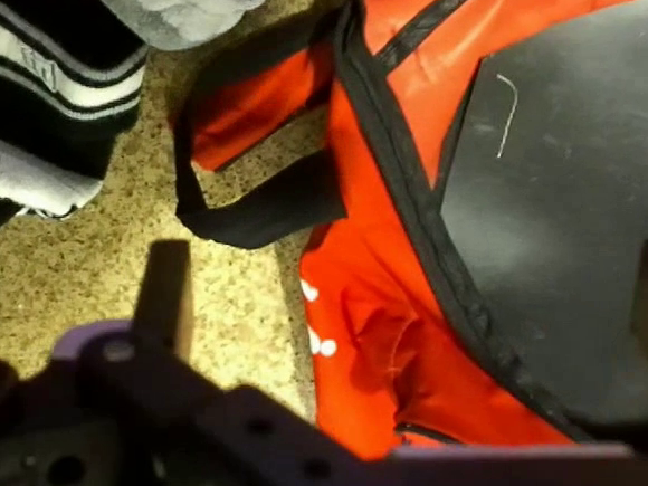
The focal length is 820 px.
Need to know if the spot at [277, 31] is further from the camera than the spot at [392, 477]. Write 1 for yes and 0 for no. 1
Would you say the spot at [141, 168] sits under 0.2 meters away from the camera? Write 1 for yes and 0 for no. 0
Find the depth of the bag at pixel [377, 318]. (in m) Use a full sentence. In camera coordinates, the bag at pixel [377, 318] has a depth of 0.452 meters.
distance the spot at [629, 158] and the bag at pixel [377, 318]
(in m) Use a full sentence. The vector from the spot at [629, 158] to the bag at pixel [377, 318] has a length of 0.167 meters.
